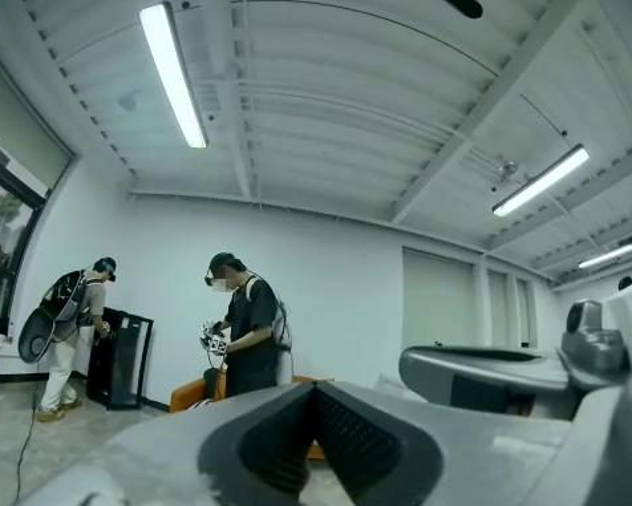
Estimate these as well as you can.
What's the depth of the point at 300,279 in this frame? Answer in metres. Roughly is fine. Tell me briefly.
Maybe 2.3 metres.
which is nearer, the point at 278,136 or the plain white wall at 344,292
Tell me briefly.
It looks like the point at 278,136 is nearer.
